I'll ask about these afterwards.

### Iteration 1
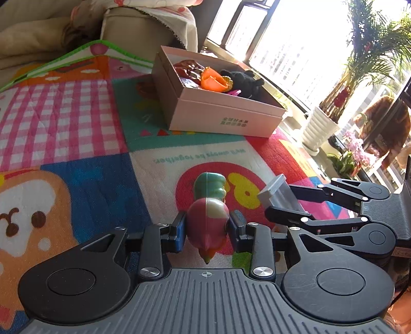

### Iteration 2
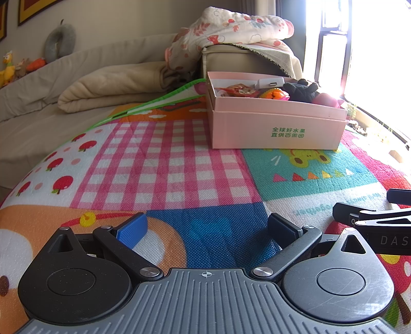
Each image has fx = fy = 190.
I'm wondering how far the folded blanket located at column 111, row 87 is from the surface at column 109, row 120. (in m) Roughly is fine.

It's about 0.32 meters.

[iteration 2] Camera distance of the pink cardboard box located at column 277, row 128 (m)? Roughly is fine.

The pink cardboard box located at column 277, row 128 sits about 0.22 meters away.

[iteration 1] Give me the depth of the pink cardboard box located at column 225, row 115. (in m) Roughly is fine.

Close to 0.26 meters.

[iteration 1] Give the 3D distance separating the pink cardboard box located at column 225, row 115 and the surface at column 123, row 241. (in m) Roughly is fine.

I get 0.22 meters.

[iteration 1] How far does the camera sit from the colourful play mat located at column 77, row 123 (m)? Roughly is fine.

I'd estimate 0.20 meters.

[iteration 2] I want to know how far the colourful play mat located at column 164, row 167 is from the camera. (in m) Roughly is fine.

0.21 meters from the camera.

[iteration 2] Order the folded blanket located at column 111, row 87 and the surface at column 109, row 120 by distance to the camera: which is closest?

It looks like the surface at column 109, row 120 is nearer.

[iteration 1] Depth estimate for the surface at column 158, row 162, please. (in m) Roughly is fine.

Somewhere near 0.21 meters.

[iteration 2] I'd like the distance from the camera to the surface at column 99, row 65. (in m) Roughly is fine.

The depth is 0.82 meters.

